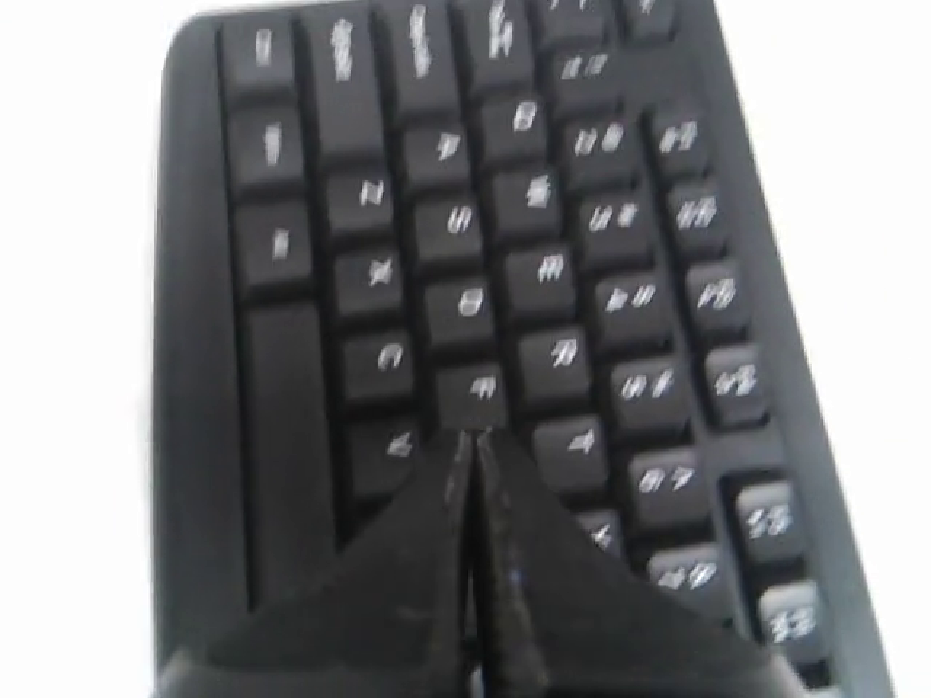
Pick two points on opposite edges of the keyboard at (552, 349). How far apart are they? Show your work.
True size ≈ 14.1 cm
Endpoints: (156, 349), (802, 349)
Apparent size = 802 - 156 = 646 px
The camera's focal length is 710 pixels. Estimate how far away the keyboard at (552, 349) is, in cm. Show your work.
Distance from the camera = focal length · true size / apparent size = 710 · 14.1 / 646 = 15.5 cm
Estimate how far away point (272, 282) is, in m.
0.16
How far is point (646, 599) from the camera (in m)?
0.07
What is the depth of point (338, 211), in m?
0.16
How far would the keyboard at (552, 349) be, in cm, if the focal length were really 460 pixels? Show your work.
Distance from the camera = focal length · true size / apparent size = 460 · 14.1 / 646 = 10.0 cm
